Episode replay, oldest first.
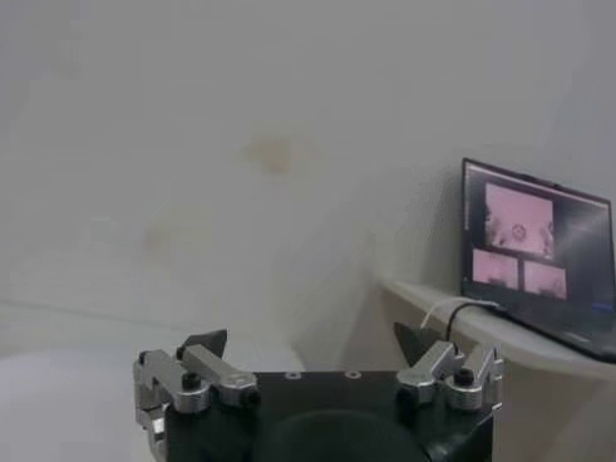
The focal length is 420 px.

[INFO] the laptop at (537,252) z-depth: 781 mm
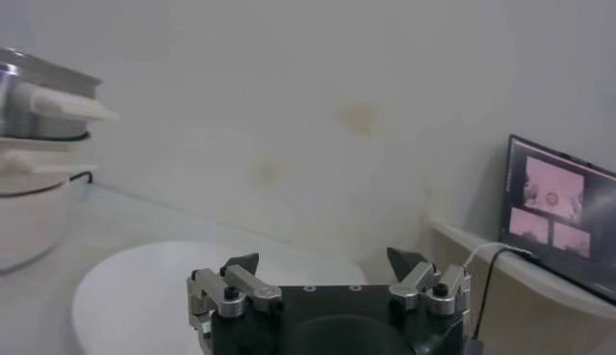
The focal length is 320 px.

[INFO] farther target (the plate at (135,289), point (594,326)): Point (594,326)
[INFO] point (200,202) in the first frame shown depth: 673 mm
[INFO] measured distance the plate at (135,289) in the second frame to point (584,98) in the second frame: 997 mm
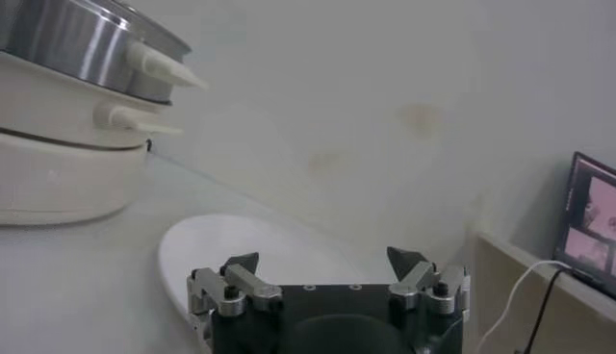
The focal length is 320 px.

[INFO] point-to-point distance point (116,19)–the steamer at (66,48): 47 mm
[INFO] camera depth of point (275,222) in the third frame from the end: 713 mm
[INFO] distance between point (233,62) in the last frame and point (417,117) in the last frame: 410 mm
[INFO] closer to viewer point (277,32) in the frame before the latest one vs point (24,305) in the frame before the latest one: Point (24,305) in the frame before the latest one
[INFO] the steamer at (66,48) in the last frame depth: 252 mm
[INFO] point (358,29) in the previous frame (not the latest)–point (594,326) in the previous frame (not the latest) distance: 880 mm
